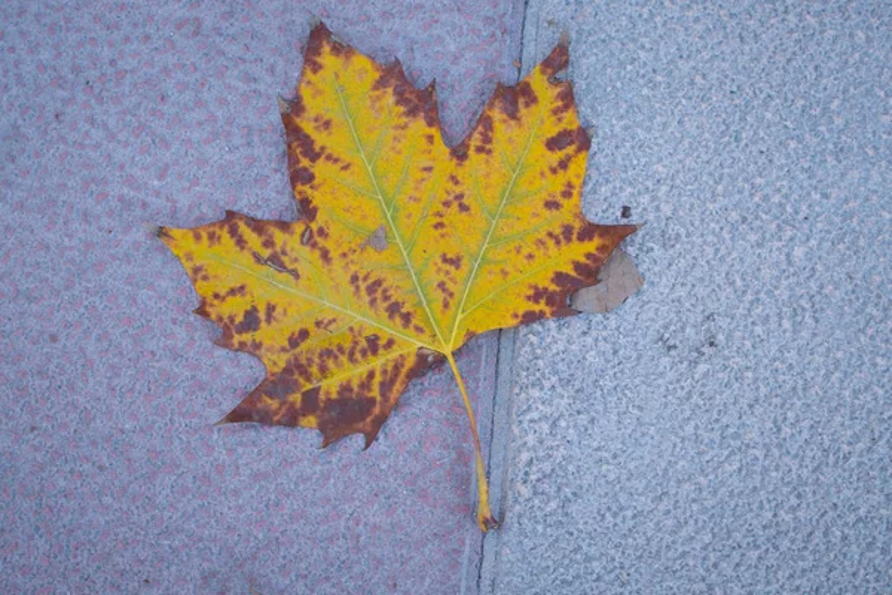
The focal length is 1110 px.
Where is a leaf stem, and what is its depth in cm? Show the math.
Location: (479, 455)
Edge pixels: (451, 353), (489, 528)
Size in the image = sqrt((489 - 451)^2 + (528 - 353)^2) = 179 px
Real size ≈ 6.6 cm
Distance = focal length * real size / size in the image = 1110 * 6.6 / 179 = 40.9 cm
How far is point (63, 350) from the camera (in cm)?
42.7
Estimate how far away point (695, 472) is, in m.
0.412
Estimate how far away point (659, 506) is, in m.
0.412
